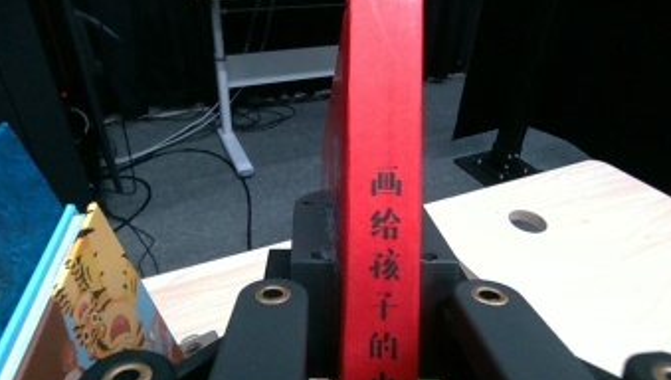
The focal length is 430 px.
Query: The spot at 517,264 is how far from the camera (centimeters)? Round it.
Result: From the lens, the spot at 517,264 is about 52 cm away.
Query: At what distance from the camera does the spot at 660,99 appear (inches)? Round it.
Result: From where the picture was taken, the spot at 660,99 is about 51 in away.
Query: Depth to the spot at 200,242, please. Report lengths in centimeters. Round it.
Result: From the viewpoint of this photo, the spot at 200,242 is 148 cm away.
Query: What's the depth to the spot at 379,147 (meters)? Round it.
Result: The z-distance from the camera to the spot at 379,147 is 0.07 m.
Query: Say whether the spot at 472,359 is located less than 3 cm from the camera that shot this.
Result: No.
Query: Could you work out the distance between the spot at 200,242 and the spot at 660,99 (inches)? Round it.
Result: The straight-line distance between the spot at 200,242 and the spot at 660,99 is 59 in.
